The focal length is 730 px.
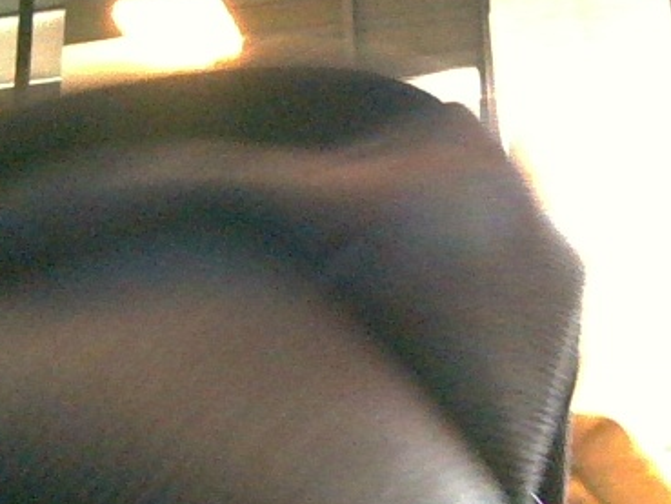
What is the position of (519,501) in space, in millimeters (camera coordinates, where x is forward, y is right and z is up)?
(75, 19, -26)

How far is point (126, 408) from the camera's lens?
0.218ft

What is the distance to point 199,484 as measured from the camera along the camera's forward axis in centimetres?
6.3

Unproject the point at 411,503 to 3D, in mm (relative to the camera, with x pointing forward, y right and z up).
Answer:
(65, 7, -23)

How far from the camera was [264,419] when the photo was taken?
0.068m

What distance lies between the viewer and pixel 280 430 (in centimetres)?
6.7

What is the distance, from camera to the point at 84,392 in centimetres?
6.7

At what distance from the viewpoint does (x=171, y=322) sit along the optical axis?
0.237 feet

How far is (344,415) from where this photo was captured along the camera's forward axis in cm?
6.9

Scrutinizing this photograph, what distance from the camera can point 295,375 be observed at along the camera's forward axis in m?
0.071

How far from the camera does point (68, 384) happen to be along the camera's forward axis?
0.221ft
